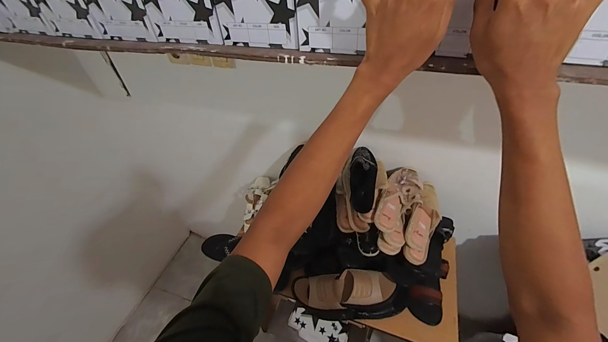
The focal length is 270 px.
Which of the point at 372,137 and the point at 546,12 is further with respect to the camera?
the point at 372,137

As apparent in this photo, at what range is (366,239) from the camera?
0.794 metres

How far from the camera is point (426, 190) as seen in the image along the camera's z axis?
80.7cm

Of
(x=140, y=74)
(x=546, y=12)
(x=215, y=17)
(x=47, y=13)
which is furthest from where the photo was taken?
(x=140, y=74)

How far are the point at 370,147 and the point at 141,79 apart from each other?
50.50 inches

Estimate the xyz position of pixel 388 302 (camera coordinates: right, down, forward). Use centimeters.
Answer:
(25.2, 39.4, 80.3)

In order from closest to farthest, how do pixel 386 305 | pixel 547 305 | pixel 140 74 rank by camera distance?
pixel 547 305 → pixel 386 305 → pixel 140 74

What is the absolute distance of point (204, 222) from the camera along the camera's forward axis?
82.28 inches

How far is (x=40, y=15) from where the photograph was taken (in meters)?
0.610

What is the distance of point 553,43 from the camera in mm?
260

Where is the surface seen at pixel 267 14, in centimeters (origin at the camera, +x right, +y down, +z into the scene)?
(-5.8, -25.2, 43.1)

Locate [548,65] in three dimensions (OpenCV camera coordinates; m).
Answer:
(0.245, -0.106, 0.268)

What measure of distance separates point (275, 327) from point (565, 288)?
154.8cm

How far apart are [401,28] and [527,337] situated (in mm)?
361

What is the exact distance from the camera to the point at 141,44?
0.540m

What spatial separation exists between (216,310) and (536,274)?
1.117 ft

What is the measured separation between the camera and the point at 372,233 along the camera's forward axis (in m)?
0.795

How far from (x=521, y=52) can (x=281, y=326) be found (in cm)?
167.1

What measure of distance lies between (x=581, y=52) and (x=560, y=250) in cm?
24.8

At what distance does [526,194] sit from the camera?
0.289 meters

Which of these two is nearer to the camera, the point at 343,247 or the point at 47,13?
the point at 47,13

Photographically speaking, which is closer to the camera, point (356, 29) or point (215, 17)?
point (356, 29)

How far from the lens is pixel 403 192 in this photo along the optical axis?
31.97 inches
